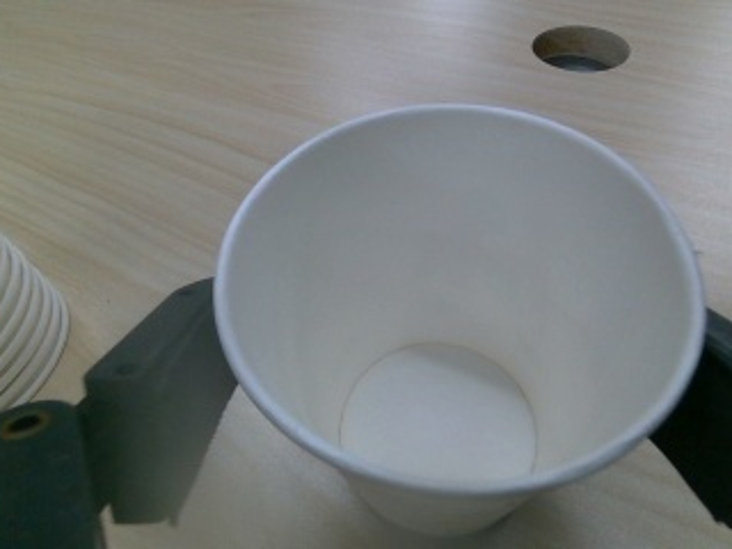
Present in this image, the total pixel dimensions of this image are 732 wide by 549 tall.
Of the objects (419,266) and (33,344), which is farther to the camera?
(33,344)

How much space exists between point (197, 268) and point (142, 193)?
5.7cm

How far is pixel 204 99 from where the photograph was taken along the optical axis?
0.855 ft

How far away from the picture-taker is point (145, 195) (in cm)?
21.6

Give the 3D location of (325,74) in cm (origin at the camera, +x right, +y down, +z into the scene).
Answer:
(-2.1, -10.7, 26.5)

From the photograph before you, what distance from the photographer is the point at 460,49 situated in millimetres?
270

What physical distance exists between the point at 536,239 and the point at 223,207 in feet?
0.481

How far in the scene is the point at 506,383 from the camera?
0.412 ft

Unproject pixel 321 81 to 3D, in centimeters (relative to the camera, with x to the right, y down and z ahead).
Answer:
(-2.3, -10.2, 26.1)

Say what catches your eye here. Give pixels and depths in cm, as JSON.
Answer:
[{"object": "white paper cup", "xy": [454, 300], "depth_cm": 11.8}]

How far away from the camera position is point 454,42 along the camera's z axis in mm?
276

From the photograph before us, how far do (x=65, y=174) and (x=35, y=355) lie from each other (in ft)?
0.356

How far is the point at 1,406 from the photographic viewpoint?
14.9 cm

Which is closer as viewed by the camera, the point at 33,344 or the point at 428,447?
the point at 428,447

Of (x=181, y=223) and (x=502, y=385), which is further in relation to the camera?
(x=181, y=223)

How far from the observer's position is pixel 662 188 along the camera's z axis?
190 mm

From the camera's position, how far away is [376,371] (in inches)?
5.23

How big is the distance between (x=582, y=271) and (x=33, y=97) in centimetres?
31.1
